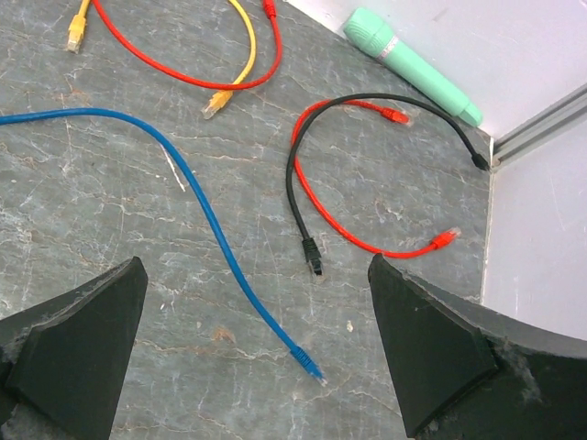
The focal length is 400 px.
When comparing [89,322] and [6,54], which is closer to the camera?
[89,322]

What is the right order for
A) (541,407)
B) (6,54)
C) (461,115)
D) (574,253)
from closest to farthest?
1. (541,407)
2. (6,54)
3. (574,253)
4. (461,115)

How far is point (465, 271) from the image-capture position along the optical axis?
18.68 inches

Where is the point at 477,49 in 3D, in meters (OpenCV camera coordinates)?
(0.237, -0.222, 0.533)

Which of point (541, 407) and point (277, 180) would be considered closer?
point (541, 407)

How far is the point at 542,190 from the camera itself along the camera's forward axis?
20.17 inches

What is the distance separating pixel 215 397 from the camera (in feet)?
1.00

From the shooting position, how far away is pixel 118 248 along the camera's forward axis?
1.036ft

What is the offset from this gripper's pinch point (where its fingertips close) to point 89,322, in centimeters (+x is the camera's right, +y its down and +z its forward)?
(-3.8, 0.9, -5.3)

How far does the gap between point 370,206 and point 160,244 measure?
0.23 metres

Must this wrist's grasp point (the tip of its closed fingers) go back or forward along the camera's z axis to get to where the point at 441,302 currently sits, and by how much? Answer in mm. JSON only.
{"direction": "back", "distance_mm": 45}

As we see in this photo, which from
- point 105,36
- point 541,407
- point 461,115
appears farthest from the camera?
point 461,115

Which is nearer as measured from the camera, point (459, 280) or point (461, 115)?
point (459, 280)

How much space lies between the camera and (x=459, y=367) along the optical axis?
88 millimetres

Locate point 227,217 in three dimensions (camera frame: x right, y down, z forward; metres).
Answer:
(-0.062, -0.002, 0.370)

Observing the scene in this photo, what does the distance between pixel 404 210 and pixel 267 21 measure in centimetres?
29.4

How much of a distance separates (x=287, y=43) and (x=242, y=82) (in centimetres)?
10.3

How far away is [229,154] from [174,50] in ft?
0.45

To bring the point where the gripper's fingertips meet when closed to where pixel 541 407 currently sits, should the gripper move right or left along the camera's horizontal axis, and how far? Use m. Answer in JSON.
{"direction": "right", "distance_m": 0.053}

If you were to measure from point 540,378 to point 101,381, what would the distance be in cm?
10.1

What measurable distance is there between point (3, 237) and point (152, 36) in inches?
10.28

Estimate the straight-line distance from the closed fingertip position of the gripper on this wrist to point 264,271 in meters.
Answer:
0.22

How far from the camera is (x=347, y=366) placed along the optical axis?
363 mm

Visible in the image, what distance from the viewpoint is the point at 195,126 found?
0.40 metres

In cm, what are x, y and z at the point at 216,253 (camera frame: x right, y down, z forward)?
(-6.9, 3.0, 35.2)

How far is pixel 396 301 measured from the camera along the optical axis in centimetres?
12.5

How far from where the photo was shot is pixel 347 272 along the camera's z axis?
404 mm
